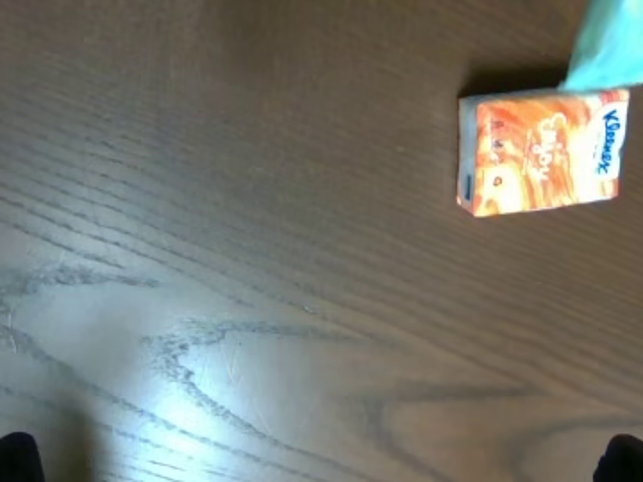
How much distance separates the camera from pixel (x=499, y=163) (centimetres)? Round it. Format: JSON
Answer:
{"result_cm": 26}
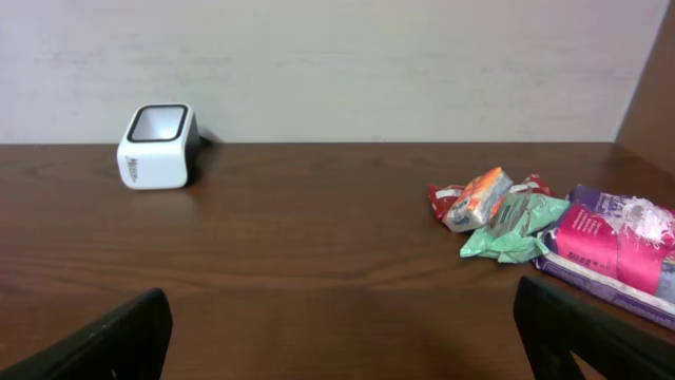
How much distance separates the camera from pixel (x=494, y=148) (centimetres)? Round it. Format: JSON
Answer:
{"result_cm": 60}
